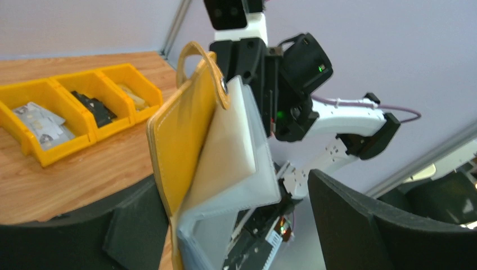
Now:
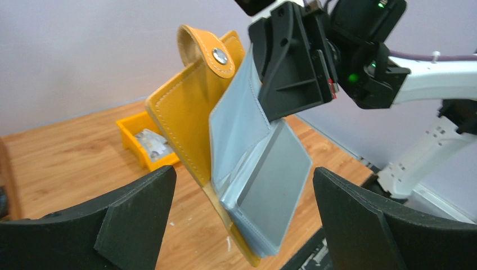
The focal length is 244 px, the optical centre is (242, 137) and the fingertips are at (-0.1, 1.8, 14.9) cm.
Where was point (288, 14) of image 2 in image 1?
[256, 50]
